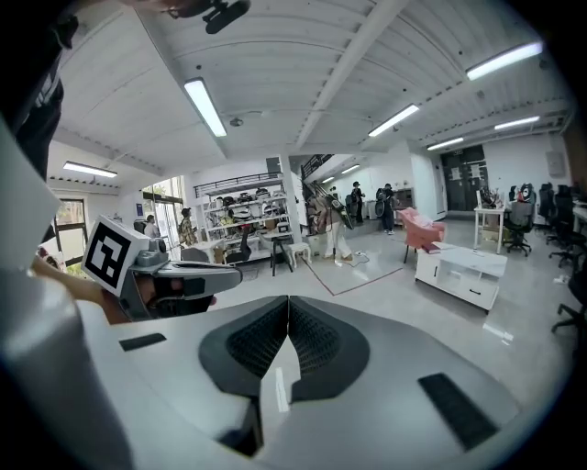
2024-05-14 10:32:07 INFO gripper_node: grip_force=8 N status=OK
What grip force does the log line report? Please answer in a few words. 8 N
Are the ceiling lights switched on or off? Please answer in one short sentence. The ceiling lights are switched on.
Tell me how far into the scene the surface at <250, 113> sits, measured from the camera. ~1.97 meters
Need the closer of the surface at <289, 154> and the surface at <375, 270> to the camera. The surface at <375, 270>
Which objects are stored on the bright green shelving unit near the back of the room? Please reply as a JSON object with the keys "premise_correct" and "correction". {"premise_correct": false, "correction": "The shelving unit near the back of the room is white, not bright green; it holds assorted items."}
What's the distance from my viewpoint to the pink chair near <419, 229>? ~1.62 meters
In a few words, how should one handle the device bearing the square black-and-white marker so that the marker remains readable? Avoid covering or scratching the marker.
